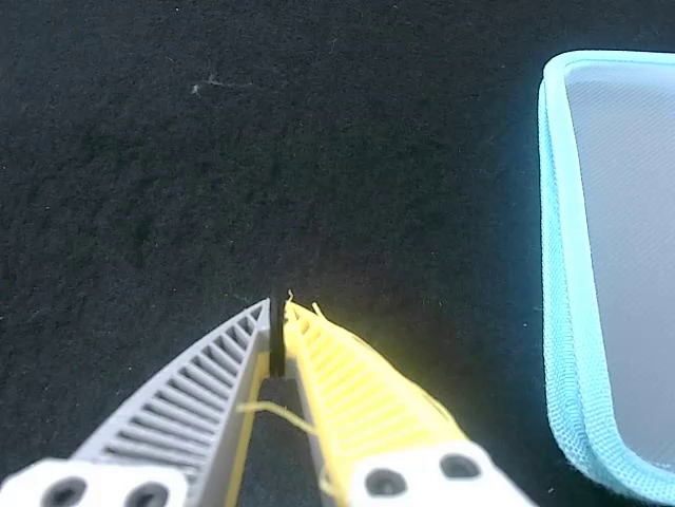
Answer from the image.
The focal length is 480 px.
From this vantage point, how far off is the pouch at column 559, row 264 in millimetres? Just the number.
=> 190
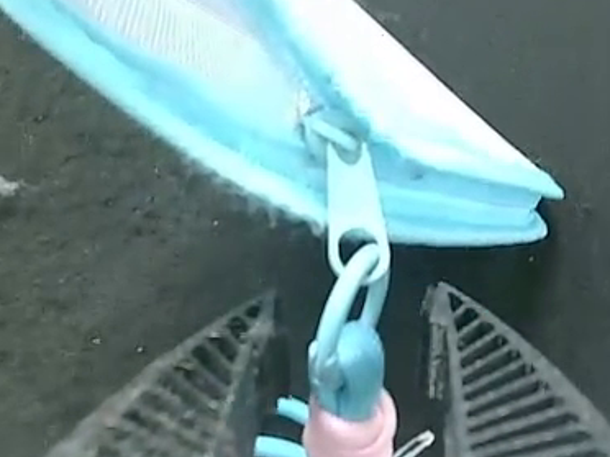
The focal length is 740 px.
From this vantage point, how far off is the spot at column 264, row 254 in millimetres? Just the number.
=> 257
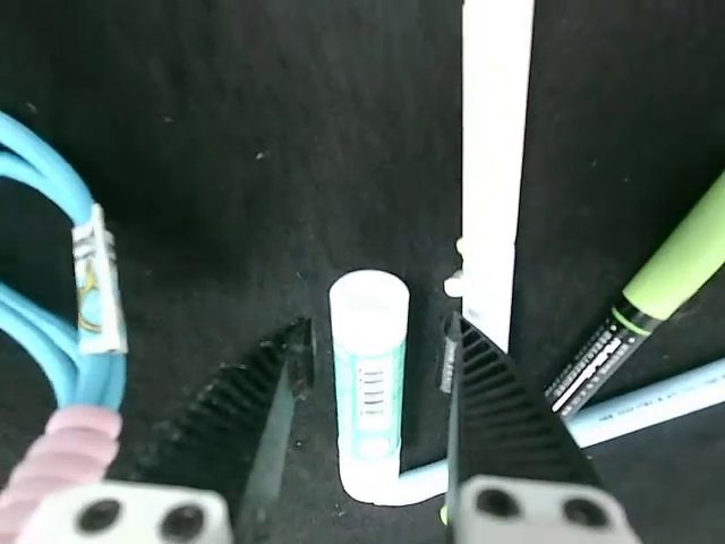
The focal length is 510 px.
From this vantage point, how far off is the pale blue pen at column 651, row 399 in millimetres? Just the number.
=> 157
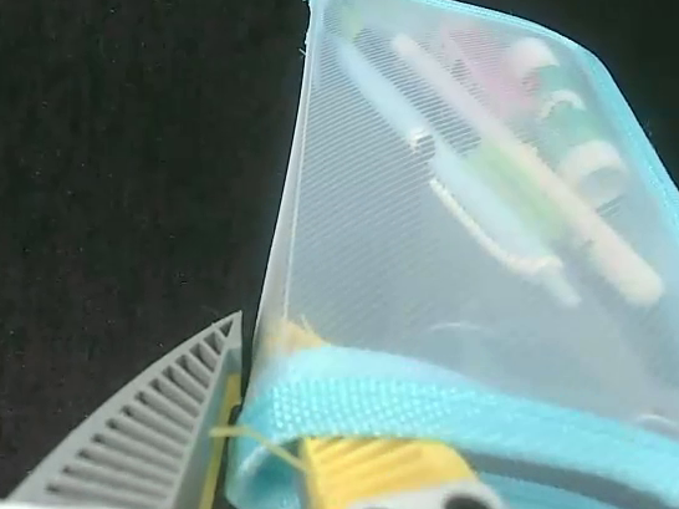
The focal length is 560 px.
From this vantage point, how far off is the spot at column 259, row 110 in millimetres? Just the number.
=> 250
